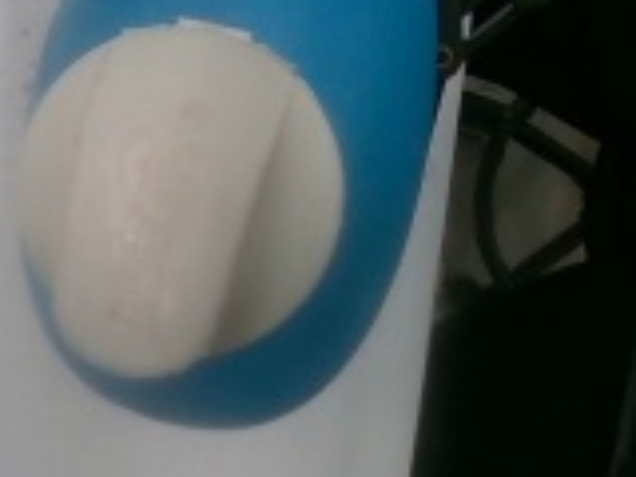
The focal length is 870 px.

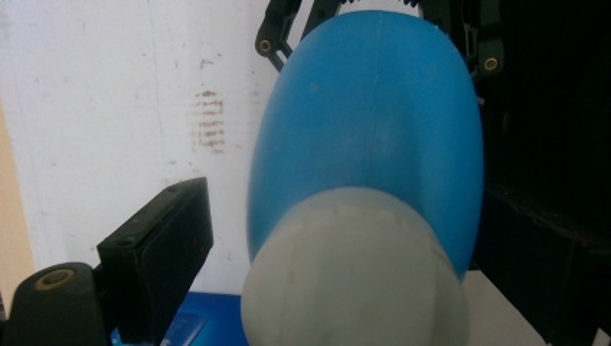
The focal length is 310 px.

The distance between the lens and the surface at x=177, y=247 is 79 mm.
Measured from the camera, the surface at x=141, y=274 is 63 mm away.
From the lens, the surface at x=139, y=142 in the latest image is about 375 mm away.
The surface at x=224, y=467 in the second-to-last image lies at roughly 401 mm from the camera.
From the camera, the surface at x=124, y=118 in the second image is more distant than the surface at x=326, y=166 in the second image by 295 mm.
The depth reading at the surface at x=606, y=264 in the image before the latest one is 565 mm.
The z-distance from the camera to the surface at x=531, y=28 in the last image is 377 mm.
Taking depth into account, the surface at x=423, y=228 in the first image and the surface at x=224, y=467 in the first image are 143 mm apart.
